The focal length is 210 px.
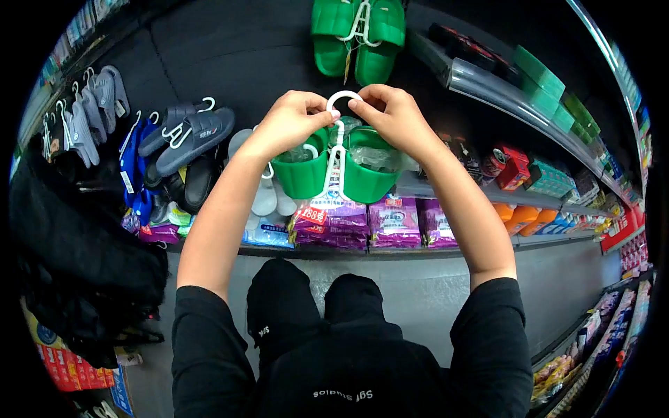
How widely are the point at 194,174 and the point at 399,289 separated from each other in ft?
3.115

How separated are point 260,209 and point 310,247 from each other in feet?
0.949

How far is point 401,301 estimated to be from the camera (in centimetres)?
90.9

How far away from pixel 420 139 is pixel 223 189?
0.238m

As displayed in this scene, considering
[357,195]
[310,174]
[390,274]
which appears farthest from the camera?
[390,274]

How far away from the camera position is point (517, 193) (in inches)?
22.93

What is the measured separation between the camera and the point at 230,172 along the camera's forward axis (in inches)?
8.74

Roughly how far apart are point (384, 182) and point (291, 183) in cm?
15.4

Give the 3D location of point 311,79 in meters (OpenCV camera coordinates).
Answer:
(-0.067, -0.376, 0.505)

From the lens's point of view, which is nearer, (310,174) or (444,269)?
(310,174)

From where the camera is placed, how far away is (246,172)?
8.85 inches

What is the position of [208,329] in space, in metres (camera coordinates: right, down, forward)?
(-0.152, 0.136, 0.195)

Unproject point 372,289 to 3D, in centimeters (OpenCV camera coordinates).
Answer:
(12.9, 26.1, 71.2)

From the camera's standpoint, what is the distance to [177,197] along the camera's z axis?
0.624 m

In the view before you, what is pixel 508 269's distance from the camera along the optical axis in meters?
0.237

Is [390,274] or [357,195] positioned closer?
[357,195]

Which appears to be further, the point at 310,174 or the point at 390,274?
the point at 390,274

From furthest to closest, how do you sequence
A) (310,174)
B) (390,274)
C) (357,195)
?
(390,274) > (357,195) > (310,174)

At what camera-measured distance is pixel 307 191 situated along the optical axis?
1.192 feet

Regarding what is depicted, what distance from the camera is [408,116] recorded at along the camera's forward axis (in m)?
0.225

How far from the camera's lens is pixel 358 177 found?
1.122 ft

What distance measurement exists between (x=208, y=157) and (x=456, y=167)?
2.058ft

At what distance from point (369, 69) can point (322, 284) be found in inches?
32.51
